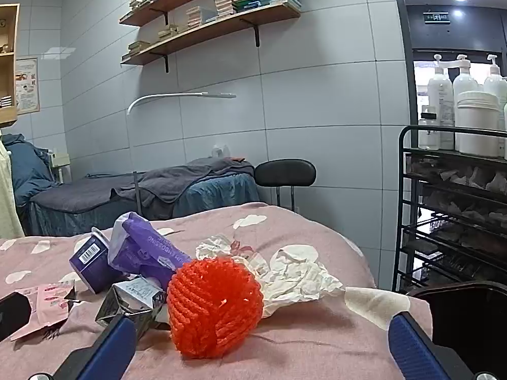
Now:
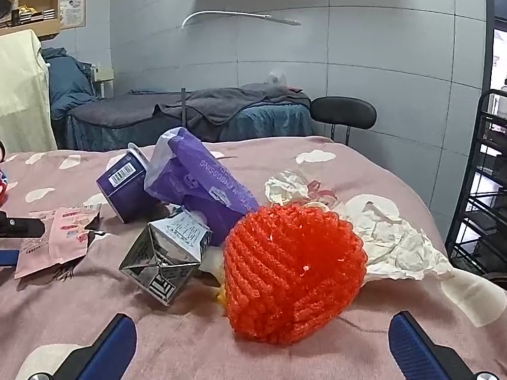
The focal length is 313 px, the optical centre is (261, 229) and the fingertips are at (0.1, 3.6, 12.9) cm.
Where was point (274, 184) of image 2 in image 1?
[202, 248]
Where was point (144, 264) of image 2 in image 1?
[112, 315]
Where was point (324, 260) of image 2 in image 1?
[230, 292]
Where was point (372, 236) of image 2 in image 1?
[283, 275]
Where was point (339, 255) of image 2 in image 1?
[238, 287]
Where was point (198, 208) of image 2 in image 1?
[152, 275]
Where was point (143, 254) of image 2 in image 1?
[111, 308]
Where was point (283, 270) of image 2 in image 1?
[203, 303]
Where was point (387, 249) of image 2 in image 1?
[295, 283]
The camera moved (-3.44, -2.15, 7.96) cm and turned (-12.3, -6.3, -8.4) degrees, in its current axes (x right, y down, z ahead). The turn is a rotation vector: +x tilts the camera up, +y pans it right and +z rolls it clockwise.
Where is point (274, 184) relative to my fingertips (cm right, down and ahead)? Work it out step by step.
Same point in image 1: (202, 248)
Lens distortion: small
Corrected for the turn = (202, 248) rotated by (12.3, 6.3, 8.4) degrees = (239, 174)
Shift in x = 239 - 274 = -35 px
Pixels from centre = 239 - 261 = -22 px
Depth = (focal length * move right - pixels from centre * move ahead) / shift = (313 * (-3.44) - (-22) * 7.96) / (-35) = (-1076.72 - (-175.12)) / (-35) = -901.6 / (-35) = 25.8 cm
Right of the camera = (x - centre x) * depth / focal length = (274 - 261) * 25.8 / 313 = 1.1 cm
Down from the camera = (y - centre y) * depth / focal length = (184 - 229) * 25.8 / 313 = -3.7 cm
Offset = (right, down, depth) - fingertips = (1.1, -3.7, 25.8) - (0.1, 3.6, 12.9) = (1.0, -7.3, 12.9) cm
If I closed now, would that point be between the fingertips? no
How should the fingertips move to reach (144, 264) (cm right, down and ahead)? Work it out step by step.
Same point in image 1: (112, 315)
Lens distortion: too large to triangulate
Depth by eye ≈ 20.4 cm
Right of the camera ≈ -8.1 cm
Down from the camera ≈ 2.5 cm
Offset = (right, down, depth) - fingertips = (-8.1, 2.5, 20.4) - (0.1, 3.6, 12.9) = (-8.2, -1.1, 7.5) cm
If I closed now, would that point be between the fingertips? no
